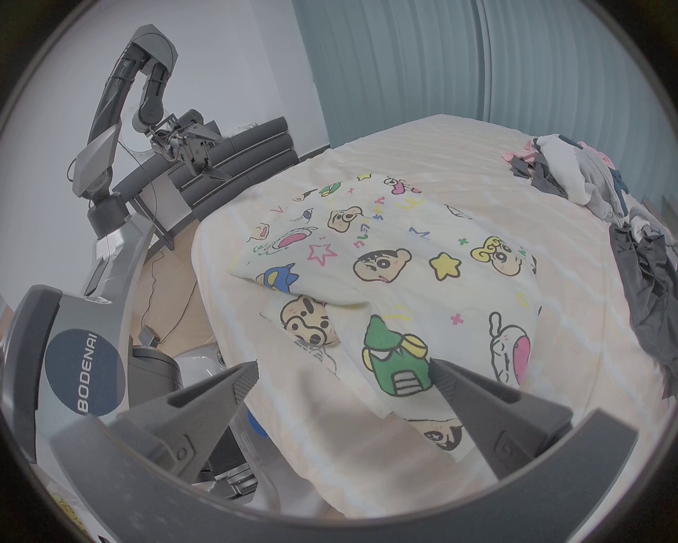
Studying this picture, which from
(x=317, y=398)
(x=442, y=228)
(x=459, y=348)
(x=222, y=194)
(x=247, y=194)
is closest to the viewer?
(x=459, y=348)

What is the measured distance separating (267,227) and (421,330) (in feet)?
0.70

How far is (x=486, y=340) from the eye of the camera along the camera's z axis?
8.7cm

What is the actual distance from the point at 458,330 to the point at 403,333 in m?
0.03

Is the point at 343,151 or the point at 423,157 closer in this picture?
the point at 423,157

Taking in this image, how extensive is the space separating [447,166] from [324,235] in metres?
0.34

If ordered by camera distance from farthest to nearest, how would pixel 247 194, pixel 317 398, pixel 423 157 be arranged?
pixel 247 194
pixel 423 157
pixel 317 398

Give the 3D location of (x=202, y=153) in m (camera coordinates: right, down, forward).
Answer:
(-0.290, -0.250, 0.291)

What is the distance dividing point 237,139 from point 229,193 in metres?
0.50

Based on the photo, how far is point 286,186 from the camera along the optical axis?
1.285 ft

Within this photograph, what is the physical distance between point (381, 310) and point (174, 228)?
7.303 feet

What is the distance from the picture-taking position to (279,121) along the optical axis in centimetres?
144.5

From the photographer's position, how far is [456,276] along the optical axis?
113 millimetres

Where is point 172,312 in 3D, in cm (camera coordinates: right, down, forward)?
(-95.5, 23.4, 81.1)

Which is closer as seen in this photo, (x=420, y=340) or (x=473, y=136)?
(x=420, y=340)

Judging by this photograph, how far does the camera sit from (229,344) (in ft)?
0.54

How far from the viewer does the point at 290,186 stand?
1.258 ft

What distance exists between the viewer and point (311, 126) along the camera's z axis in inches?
65.35

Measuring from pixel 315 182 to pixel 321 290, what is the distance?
31.3 centimetres

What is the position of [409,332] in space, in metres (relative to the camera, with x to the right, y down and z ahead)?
(0.043, 0.037, 0.103)

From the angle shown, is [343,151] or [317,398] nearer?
[317,398]

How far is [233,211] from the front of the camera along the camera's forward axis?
366 millimetres

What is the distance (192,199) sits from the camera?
1.25m
